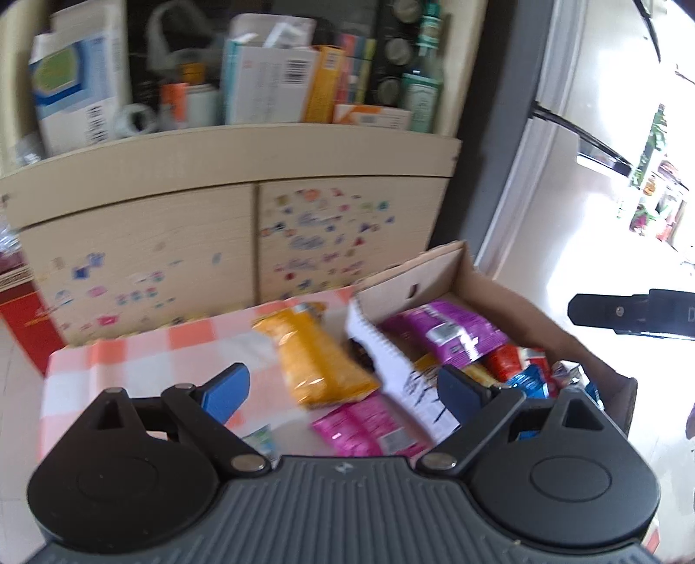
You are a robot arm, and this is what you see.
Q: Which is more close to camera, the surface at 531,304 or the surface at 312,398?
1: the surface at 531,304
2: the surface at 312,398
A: 2: the surface at 312,398
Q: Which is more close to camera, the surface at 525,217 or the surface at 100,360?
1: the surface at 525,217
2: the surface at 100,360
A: 2: the surface at 100,360
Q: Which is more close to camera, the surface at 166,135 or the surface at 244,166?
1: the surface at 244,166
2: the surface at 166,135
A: 2: the surface at 166,135
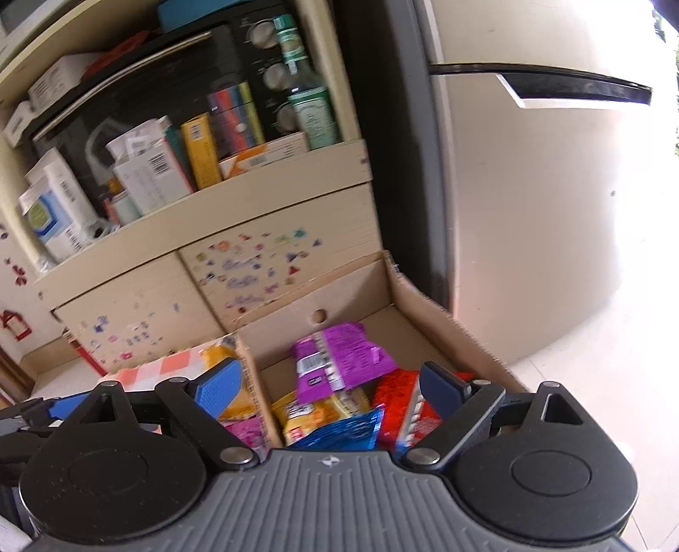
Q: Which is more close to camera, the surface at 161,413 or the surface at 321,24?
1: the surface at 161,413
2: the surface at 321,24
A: 1: the surface at 161,413
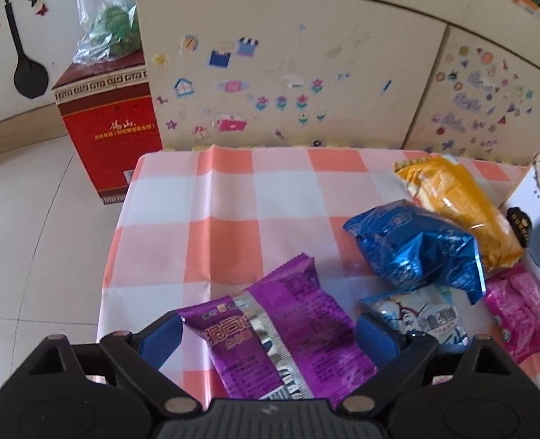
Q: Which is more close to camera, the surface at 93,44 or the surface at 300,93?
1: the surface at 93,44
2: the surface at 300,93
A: 2: the surface at 300,93
